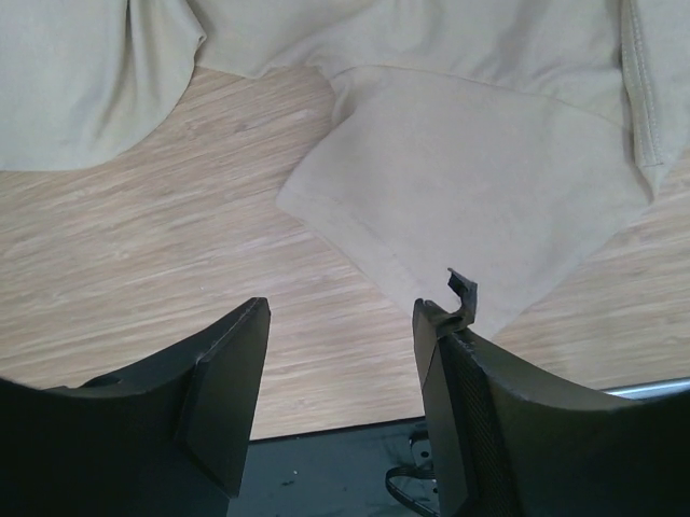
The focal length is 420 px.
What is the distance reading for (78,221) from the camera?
30.8cm

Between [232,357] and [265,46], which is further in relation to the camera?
[265,46]

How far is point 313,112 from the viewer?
25.6 cm

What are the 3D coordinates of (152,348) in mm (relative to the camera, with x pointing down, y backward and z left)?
(74, -343, 159)

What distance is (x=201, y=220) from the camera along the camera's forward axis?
0.963 ft

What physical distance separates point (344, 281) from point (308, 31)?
0.157 m

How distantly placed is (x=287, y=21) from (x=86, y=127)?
15.4 cm

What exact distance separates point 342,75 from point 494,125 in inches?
3.66

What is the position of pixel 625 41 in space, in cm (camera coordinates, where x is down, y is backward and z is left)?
(-11.4, -21.9, -14.6)

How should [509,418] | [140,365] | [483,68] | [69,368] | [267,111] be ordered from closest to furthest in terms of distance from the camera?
[509,418]
[140,365]
[483,68]
[267,111]
[69,368]

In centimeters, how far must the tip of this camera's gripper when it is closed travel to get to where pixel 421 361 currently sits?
3.3

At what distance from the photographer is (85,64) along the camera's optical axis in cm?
26.4

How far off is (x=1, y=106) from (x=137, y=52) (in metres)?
0.111

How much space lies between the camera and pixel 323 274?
0.968ft

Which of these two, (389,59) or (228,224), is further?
(228,224)

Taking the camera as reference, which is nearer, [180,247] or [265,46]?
[265,46]

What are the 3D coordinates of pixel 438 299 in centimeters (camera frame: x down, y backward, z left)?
(2.9, -29.0, -6.3)

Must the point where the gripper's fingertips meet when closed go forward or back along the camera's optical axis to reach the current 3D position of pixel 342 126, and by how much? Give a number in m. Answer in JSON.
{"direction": "forward", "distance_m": 0.107}

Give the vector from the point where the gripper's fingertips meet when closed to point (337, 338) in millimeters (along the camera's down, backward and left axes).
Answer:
(42, -164, 4)

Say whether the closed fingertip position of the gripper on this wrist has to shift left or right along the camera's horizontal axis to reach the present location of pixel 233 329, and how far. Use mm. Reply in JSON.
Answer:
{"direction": "left", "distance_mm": 27}

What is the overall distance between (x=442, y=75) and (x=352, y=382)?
0.738ft

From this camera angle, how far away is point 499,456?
0.068 meters

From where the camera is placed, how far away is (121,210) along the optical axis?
300 mm

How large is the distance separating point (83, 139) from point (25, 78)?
0.164 ft

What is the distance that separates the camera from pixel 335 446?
0.351m

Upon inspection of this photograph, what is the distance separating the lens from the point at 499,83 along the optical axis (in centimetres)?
23.5

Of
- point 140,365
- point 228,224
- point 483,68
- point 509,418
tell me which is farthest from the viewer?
point 228,224
